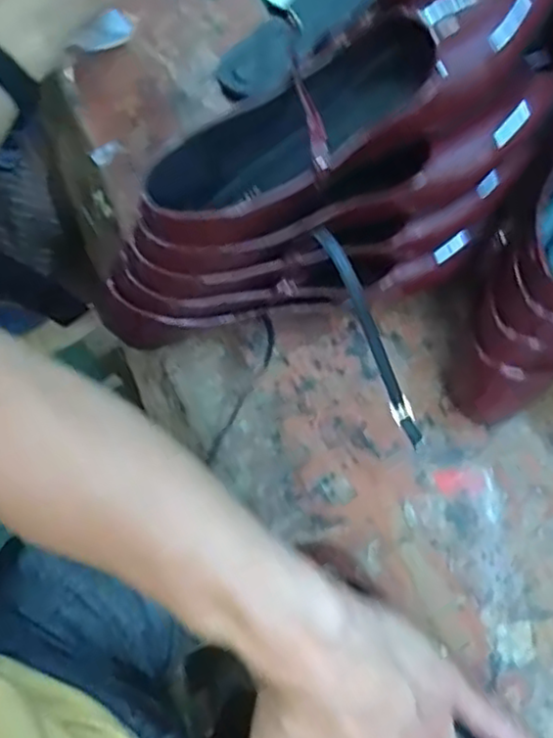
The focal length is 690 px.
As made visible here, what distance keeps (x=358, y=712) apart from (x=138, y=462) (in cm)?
15.7

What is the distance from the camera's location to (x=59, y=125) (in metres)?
0.584

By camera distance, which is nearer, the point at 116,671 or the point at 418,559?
the point at 418,559

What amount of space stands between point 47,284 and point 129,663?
35.1 centimetres

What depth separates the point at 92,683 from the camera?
1.715ft

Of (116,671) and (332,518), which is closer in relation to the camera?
(332,518)

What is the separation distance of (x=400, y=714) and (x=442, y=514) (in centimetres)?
14.5

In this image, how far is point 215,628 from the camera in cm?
32.1

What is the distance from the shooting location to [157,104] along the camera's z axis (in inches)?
22.95

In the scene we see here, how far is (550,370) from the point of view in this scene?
1.396 feet

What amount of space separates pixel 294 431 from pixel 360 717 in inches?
7.56

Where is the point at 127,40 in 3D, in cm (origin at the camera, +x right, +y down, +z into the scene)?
(-12.7, -28.2, 58.7)

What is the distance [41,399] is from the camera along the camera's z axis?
29.0 cm

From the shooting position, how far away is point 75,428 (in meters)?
0.296

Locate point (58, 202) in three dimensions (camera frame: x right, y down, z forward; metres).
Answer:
(-0.195, -0.150, 0.624)

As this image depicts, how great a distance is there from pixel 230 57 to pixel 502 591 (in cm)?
47.4

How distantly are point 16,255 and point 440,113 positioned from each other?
42.3 centimetres

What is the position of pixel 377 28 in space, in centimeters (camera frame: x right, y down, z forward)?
(5.8, -19.5, 38.4)

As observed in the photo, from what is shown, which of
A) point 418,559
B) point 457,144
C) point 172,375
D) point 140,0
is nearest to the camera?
point 457,144

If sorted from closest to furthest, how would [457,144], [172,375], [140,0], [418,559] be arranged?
[457,144] < [418,559] < [172,375] < [140,0]

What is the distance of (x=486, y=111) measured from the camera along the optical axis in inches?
14.87

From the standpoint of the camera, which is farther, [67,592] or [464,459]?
[67,592]

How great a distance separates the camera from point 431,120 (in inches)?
14.35
